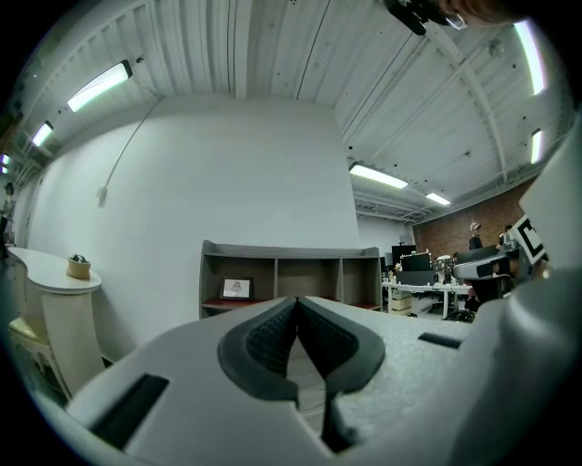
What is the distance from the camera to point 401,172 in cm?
216.1

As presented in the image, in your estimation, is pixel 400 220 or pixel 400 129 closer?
pixel 400 129

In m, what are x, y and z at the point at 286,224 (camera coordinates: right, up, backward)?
(-0.031, 0.036, -0.749)

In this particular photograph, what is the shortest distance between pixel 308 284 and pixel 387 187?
10.295 feet

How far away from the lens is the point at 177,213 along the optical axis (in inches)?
24.54

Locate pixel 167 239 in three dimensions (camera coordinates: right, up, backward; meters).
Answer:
(-0.664, -0.047, -0.580)

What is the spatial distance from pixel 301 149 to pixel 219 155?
56.4cm

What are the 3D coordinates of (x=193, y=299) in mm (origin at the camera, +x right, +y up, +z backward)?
(-490, -341, -548)

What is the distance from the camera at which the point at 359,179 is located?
251.6cm

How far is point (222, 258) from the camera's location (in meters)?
0.623

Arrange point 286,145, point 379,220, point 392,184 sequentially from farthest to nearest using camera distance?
point 379,220, point 392,184, point 286,145

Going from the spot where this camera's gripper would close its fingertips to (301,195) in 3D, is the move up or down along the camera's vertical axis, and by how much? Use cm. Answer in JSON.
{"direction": "up", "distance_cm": 27.0}

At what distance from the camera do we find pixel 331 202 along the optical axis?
2.793 feet

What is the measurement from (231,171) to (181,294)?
73.4 cm

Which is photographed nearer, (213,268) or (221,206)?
(213,268)

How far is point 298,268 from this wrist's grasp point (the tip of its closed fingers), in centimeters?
59.9

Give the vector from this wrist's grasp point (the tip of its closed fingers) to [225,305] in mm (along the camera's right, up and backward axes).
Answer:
(-274, -245, -368)

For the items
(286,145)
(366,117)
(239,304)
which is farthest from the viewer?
(366,117)

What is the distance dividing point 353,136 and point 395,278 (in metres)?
2.623

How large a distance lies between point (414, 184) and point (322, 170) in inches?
122.83

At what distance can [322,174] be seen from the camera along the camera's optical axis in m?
0.891

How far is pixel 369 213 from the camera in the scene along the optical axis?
3779mm

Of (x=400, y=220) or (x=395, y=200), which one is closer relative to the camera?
(x=395, y=200)

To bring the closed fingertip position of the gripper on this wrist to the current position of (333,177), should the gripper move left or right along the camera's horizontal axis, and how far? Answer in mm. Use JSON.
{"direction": "right", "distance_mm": 278}

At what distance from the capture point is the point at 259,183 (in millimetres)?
771

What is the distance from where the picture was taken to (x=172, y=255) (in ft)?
1.873

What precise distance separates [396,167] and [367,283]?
2482 mm
